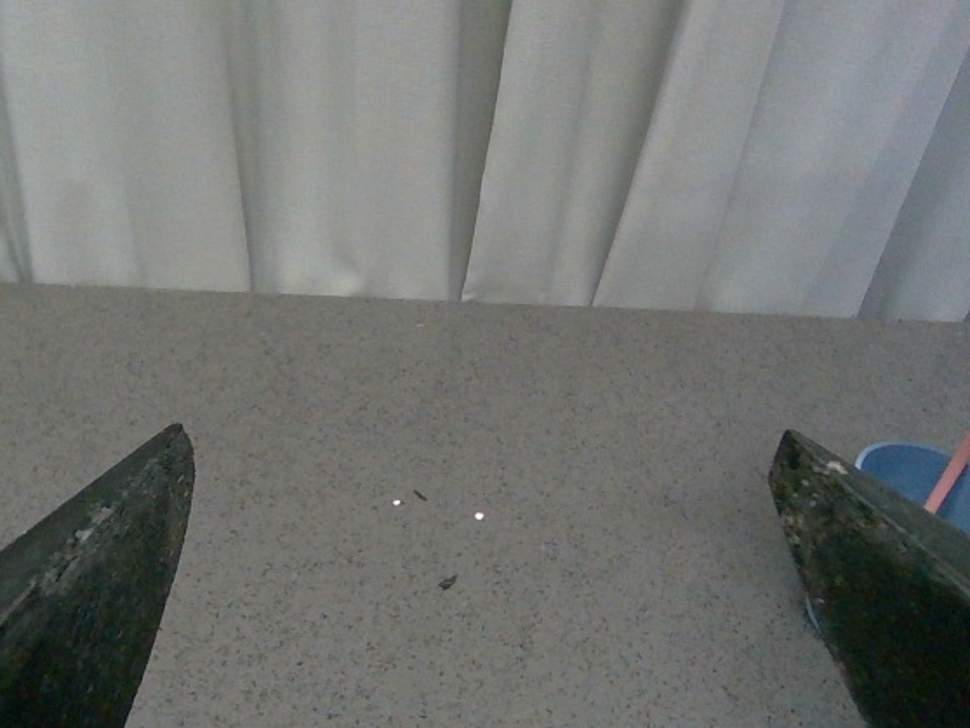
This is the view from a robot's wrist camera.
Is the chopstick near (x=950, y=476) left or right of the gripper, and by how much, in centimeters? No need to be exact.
Approximately 27 centimeters right.
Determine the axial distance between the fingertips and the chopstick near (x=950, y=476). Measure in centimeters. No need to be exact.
Estimated 19 centimeters.
